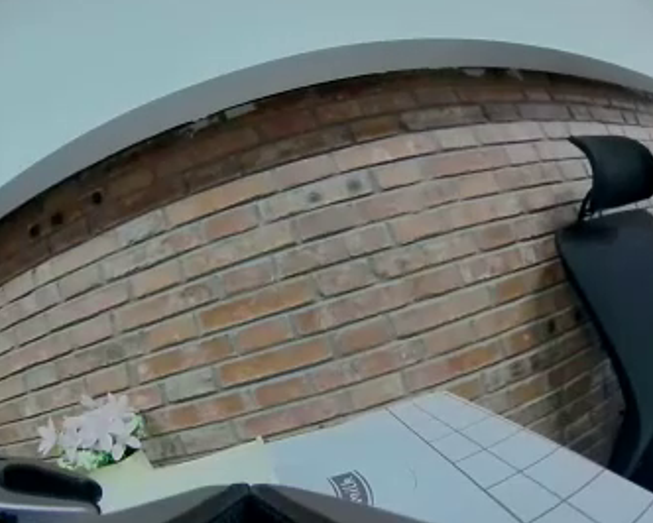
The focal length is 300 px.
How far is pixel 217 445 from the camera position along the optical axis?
498 millimetres

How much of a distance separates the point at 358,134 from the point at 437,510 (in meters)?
0.68

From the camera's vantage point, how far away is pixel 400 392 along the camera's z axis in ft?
1.91

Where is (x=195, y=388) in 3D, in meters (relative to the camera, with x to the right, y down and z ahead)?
(-0.258, 0.250, 0.515)

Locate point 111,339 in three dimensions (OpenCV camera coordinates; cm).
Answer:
(-45.3, 14.6, 50.5)

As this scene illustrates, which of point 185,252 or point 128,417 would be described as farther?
point 185,252

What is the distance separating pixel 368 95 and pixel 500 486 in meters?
0.76

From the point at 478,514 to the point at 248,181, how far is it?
0.65 m

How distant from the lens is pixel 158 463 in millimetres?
464

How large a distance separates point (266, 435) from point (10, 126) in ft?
2.96

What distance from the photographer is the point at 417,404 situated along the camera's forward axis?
54.9 cm

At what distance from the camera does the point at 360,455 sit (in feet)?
1.32

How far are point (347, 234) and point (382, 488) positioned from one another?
0.46 m

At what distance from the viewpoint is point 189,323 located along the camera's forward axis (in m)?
0.54

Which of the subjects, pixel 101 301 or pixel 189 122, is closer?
pixel 101 301

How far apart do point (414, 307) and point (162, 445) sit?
0.61 m

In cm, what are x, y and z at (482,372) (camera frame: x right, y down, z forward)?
(35.5, 22.3, 61.9)

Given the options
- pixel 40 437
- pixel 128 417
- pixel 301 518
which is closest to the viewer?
pixel 301 518

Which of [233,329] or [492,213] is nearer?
[233,329]

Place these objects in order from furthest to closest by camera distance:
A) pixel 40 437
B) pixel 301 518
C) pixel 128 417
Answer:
pixel 40 437, pixel 128 417, pixel 301 518

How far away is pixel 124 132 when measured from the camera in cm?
51.0

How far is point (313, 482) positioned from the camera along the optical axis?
34.6 cm

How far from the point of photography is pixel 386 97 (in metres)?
0.71
